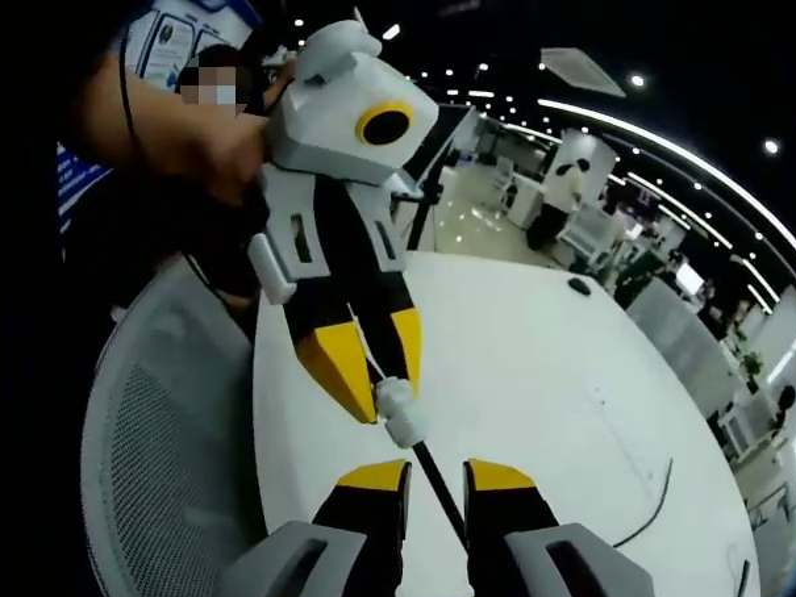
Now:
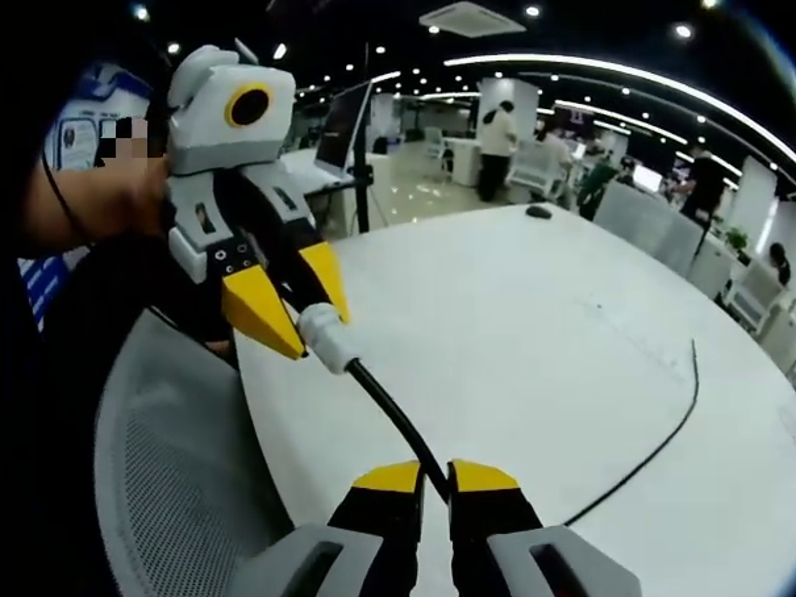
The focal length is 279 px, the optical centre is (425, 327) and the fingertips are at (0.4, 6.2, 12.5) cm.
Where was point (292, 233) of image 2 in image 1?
[388, 289]
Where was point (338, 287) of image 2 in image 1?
[417, 360]
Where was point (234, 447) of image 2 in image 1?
[227, 417]
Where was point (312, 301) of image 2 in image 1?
[393, 373]
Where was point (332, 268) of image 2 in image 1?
[415, 338]
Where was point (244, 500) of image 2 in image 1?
[223, 473]
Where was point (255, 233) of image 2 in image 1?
[348, 270]
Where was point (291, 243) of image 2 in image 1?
[385, 303]
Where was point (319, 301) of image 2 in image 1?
[400, 377]
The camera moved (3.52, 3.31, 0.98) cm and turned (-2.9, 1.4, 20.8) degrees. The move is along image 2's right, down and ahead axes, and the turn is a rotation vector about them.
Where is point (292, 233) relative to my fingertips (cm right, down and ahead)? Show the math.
In image 1: (388, 289)
Lens distortion: too large to triangulate
Estimated depth ≈ 13.3 cm
Right of the camera ≈ -7.2 cm
Down from the camera ≈ -5.1 cm
From the fingertips = (right, down, depth) - fingertips = (-7.2, -5.1, 13.3) - (0.4, 6.2, 12.5) = (-7.6, -11.3, 0.8) cm
Is that point where the fingertips would close? no
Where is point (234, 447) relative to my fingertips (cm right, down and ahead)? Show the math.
In image 1: (227, 417)
Lens distortion: too large to triangulate
Estimated depth ≈ 24.0 cm
Right of the camera ≈ -21.6 cm
Down from the camera ≈ 13.7 cm
From the fingertips = (right, down, depth) - fingertips = (-21.6, 13.7, 24.0) - (0.4, 6.2, 12.5) = (-22.0, 7.5, 11.5) cm
Is that point where the fingertips would close? no
